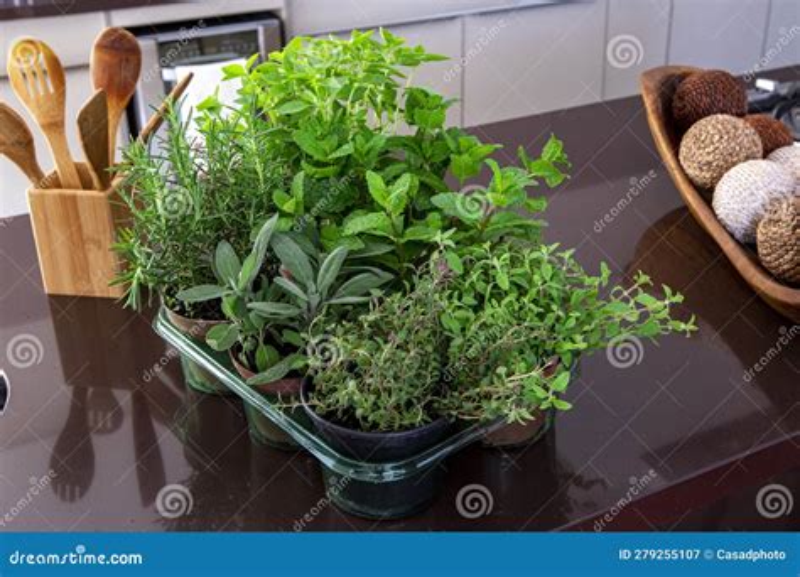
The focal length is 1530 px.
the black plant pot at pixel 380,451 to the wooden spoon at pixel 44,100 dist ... 0.6 metres
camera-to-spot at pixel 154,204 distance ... 1.5 metres
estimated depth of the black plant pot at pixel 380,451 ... 1.3 metres
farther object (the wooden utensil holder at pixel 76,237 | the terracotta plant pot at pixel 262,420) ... the wooden utensil holder
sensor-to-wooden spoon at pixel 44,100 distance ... 1.7 metres
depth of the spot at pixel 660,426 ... 1.5 metres
